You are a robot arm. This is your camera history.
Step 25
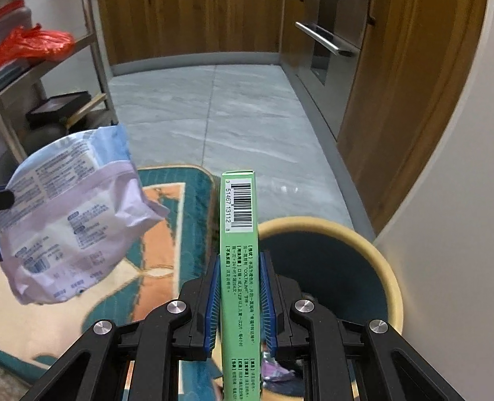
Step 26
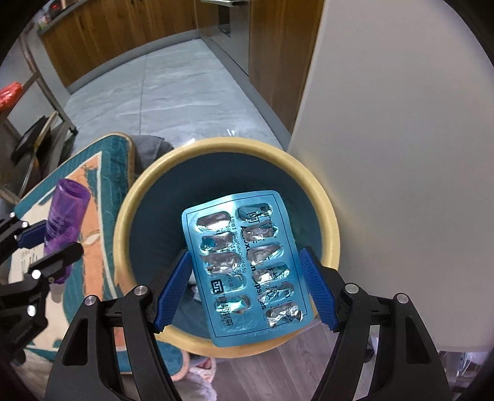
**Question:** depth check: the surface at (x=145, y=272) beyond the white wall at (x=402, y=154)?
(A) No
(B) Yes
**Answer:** (B) Yes

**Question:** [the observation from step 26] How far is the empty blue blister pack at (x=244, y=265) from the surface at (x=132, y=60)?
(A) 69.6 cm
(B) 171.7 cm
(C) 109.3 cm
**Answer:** (B) 171.7 cm

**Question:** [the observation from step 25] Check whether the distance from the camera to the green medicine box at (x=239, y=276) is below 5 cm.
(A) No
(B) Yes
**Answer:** (A) No

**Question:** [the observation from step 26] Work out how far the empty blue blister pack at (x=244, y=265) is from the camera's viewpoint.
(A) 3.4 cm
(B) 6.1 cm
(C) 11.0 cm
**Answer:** (C) 11.0 cm

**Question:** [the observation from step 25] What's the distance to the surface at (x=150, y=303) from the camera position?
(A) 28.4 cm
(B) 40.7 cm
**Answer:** (A) 28.4 cm

